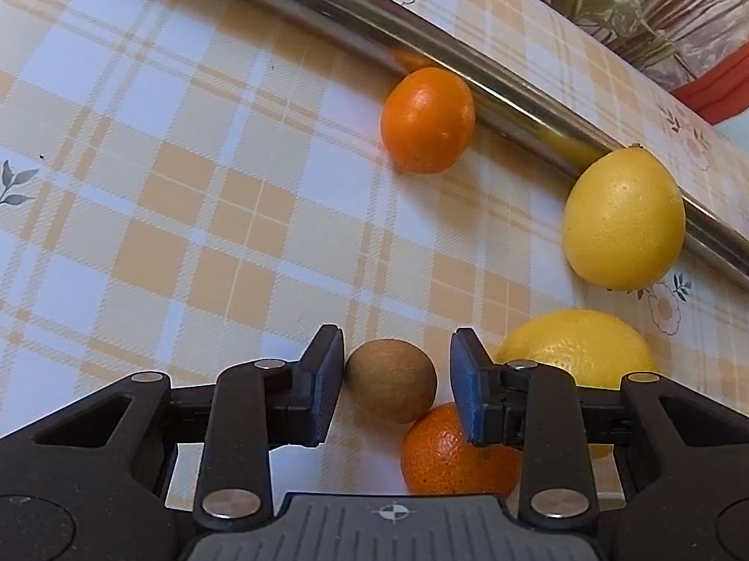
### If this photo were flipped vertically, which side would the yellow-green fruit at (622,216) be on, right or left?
right

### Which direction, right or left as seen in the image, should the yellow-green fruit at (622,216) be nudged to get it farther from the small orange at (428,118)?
right

